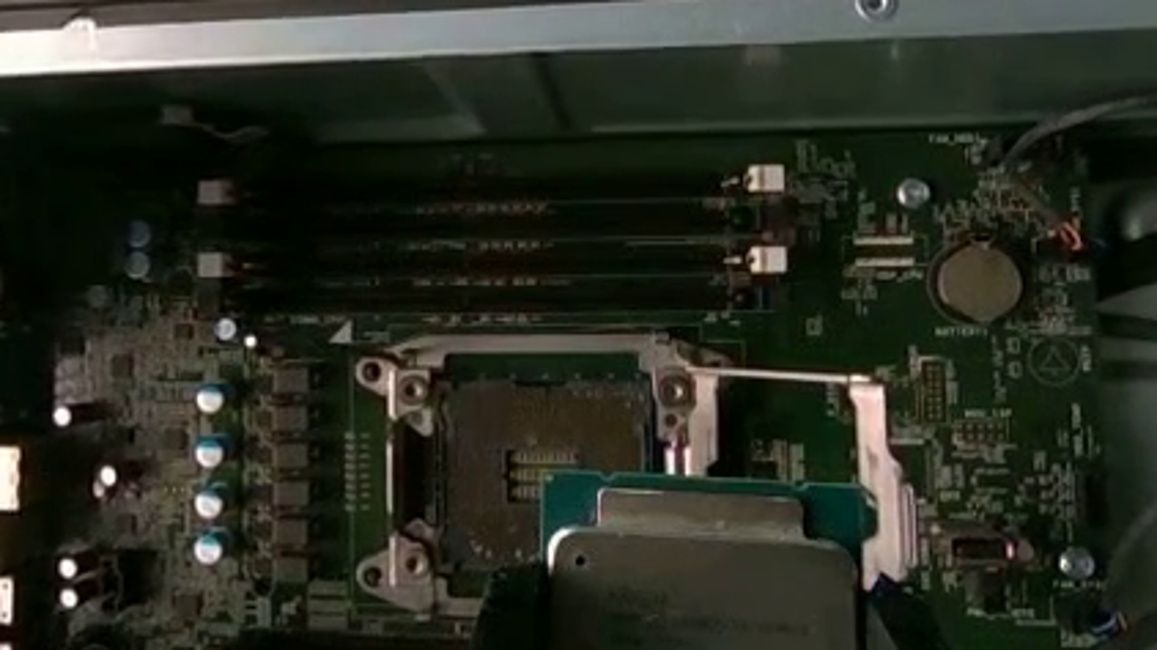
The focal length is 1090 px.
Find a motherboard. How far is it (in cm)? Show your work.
Position in the image: (335, 360)
Edges: (58, 457), (1096, 408)
Span in pixels = sqrt((1096 - 58)**2 + (457 - 408)**2) = 1039 px
True span ~ 27.9 cm
Depth = focal length * true span / span in pixels = 1090 * 27.9 / 1039 = 29.3 cm
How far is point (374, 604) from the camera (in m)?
0.30
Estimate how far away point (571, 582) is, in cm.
15.3
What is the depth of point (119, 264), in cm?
31.6
